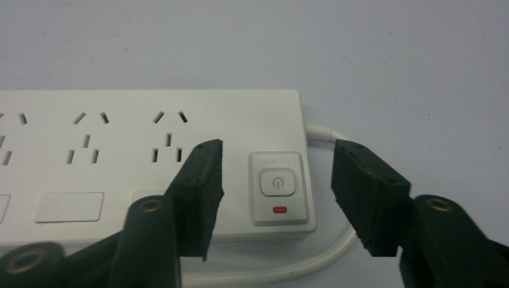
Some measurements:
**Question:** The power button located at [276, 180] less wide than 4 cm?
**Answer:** Yep.

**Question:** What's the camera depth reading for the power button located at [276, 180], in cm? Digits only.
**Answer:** 13.7

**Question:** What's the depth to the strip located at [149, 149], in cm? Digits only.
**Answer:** 14.2

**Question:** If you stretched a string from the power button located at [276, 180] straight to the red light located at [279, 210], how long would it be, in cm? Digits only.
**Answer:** 1.5

